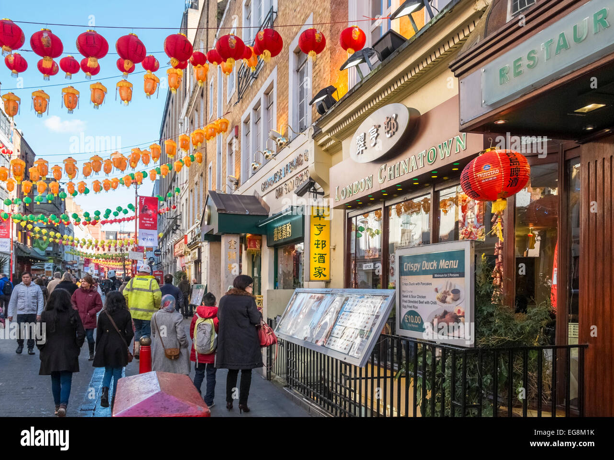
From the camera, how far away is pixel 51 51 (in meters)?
8.59

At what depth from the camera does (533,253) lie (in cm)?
567

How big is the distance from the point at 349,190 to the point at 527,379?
18.6ft

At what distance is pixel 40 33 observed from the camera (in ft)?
27.7

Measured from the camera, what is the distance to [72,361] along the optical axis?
646 cm

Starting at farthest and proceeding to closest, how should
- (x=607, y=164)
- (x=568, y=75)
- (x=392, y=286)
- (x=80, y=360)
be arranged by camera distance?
1. (x=80, y=360)
2. (x=392, y=286)
3. (x=607, y=164)
4. (x=568, y=75)

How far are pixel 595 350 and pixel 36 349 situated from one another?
12.2 metres

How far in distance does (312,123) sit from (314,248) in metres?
2.64

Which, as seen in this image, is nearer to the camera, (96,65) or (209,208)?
(96,65)

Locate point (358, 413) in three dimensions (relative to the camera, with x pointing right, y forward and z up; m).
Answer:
(0.60, 6.00, -2.12)

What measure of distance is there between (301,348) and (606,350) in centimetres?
413

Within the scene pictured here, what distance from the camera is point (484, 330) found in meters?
4.37

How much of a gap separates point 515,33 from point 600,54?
92 centimetres

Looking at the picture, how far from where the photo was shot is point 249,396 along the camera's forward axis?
7.81 m

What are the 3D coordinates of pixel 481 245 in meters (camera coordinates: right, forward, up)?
(2.07, 6.17, -0.19)

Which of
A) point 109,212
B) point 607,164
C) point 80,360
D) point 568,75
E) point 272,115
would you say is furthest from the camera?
point 109,212

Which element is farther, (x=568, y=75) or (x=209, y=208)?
(x=209, y=208)

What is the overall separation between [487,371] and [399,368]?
1.02m

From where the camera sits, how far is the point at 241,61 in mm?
18768

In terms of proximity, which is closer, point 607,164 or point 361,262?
point 607,164

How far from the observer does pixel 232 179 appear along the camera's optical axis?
19424mm

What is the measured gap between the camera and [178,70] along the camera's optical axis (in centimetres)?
1135

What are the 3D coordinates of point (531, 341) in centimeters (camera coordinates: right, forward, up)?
(201, 466, -100)
